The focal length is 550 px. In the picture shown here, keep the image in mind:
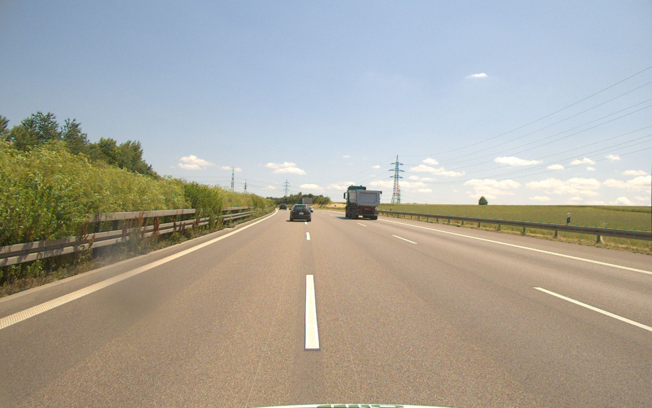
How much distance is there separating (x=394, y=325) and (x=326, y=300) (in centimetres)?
197

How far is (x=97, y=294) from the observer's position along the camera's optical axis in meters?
9.42

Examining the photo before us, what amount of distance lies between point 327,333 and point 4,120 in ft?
224

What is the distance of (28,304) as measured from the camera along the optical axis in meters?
8.19

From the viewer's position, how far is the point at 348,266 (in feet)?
46.2

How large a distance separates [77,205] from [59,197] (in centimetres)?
100

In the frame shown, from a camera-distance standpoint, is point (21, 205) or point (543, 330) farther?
point (21, 205)

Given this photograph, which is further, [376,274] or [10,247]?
[376,274]

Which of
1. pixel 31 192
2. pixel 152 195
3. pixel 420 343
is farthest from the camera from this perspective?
pixel 152 195

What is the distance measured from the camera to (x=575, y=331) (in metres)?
6.86

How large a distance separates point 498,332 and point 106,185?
874 centimetres

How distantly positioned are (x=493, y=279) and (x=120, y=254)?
31.4 ft

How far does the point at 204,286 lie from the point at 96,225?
13.8 feet

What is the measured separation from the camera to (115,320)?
7.27 meters

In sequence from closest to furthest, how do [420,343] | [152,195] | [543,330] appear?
[420,343], [543,330], [152,195]

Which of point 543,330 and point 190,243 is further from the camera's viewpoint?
point 190,243

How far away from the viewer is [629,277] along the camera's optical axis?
1249 cm

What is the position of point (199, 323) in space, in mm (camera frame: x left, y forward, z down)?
(1733, 7227, 1537)

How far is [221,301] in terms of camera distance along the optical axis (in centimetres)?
891

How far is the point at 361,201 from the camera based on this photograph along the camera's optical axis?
5694cm

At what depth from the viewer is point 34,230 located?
30.6 feet

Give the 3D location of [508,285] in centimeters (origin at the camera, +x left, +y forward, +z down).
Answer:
(-354, 1094, 162)

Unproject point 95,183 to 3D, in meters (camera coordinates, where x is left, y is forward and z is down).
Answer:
(5.34, 12.42, -0.37)
